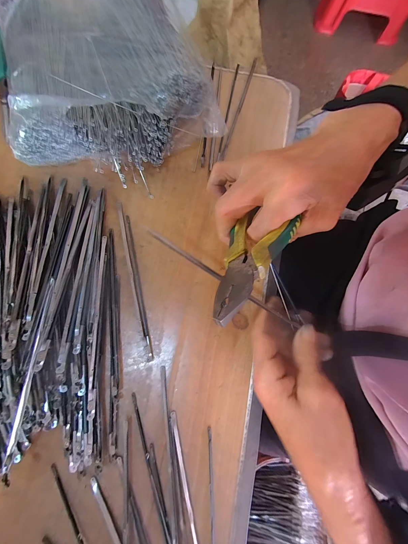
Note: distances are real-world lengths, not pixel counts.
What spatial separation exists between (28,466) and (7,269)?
0.663 feet

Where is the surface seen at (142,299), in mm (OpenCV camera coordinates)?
(-73, 31, 249)

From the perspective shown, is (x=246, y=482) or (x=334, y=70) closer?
(x=246, y=482)

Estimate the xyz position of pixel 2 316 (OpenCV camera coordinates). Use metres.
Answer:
(-0.197, 0.044, 0.206)

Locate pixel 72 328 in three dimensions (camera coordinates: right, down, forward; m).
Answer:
(-0.136, 0.058, 0.219)

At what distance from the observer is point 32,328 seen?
0.207 m

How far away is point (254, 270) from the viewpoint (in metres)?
0.153

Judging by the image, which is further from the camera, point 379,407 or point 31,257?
point 379,407

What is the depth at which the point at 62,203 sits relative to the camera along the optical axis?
0.847 ft

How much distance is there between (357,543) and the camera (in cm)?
14.4

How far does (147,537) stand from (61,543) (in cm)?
8.3

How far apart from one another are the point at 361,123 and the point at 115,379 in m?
0.319

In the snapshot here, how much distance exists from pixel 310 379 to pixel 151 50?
13.93 inches

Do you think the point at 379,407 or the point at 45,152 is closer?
the point at 45,152

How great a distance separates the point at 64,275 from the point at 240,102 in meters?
0.317

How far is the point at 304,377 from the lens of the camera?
0.174 meters

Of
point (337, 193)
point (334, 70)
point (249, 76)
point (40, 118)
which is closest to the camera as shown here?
point (337, 193)

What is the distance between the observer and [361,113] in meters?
0.174

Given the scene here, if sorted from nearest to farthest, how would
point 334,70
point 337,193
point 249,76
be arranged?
1. point 337,193
2. point 249,76
3. point 334,70

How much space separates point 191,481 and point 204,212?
11.48 inches

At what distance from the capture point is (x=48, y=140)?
0.722 feet

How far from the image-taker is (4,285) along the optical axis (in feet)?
0.705

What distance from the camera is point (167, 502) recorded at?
21.9 cm
